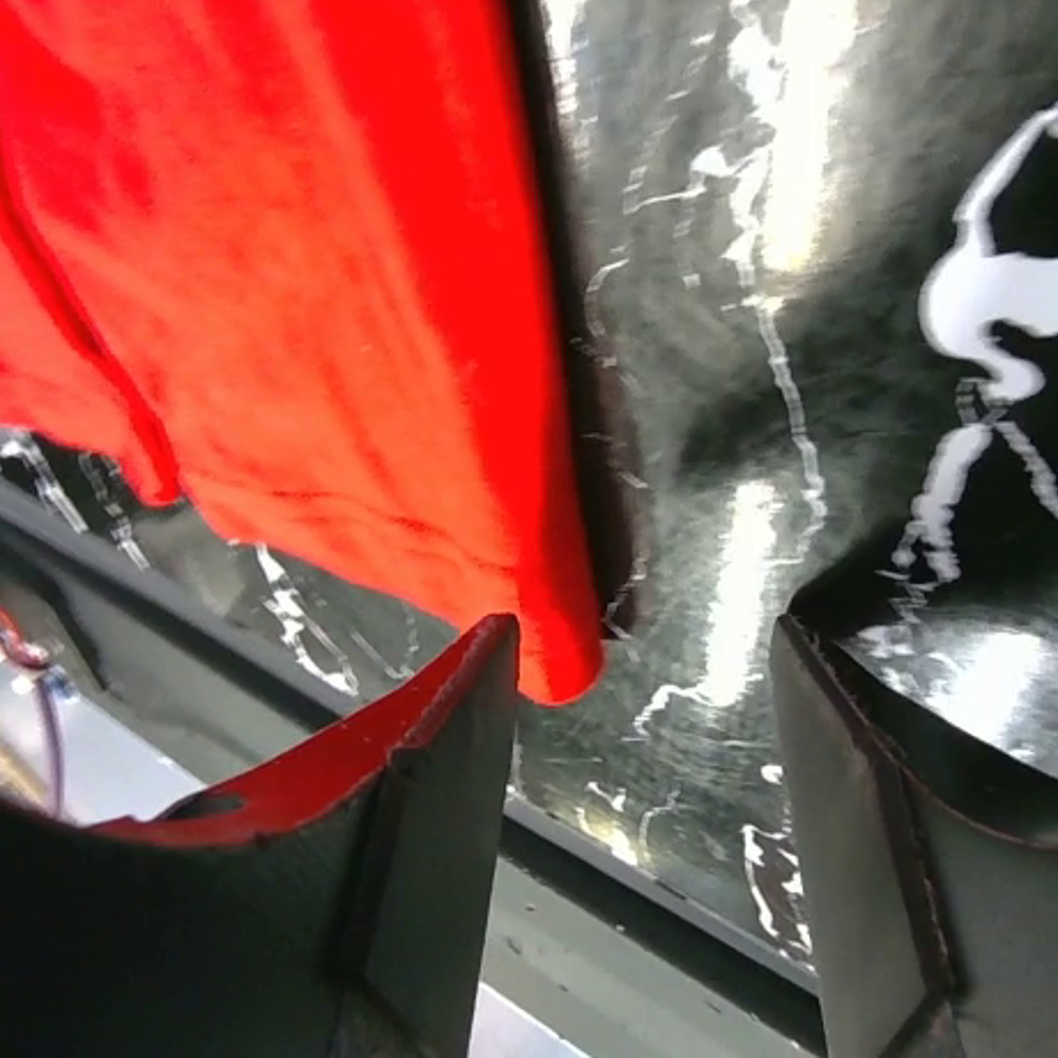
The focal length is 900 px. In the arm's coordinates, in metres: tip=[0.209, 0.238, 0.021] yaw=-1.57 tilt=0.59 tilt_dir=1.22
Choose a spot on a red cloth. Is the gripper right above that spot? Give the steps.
Red cloth: pixel (226, 240)
Spot straight below the gripper: (683, 586)
Offset right in the image ≈ -0.091 m
Offset up in the image ≈ 0.047 m
Image right, in the arm's axes = (cos(yaw), sin(yaw)) = (cos(-1.57), sin(-1.57)) = (0.001, -1.000)
Image up, in the arm's axes = (-sin(yaw), cos(yaw)) = (1.000, 0.001)
Move = offset right × image right + offset up × image up = -0.091 × (0.001, -1.000) + 0.047 × (1.000, 0.001) = (0.047, 0.091) m
Goal = tip + move = (0.209, 0.238) + (0.047, 0.091) = (0.256, 0.329) m
Length of the move = √(0.047² + 0.091²) = 0.102 m
Lined up (within 0.02 m)? 0.102 ≥ 0.02, so no
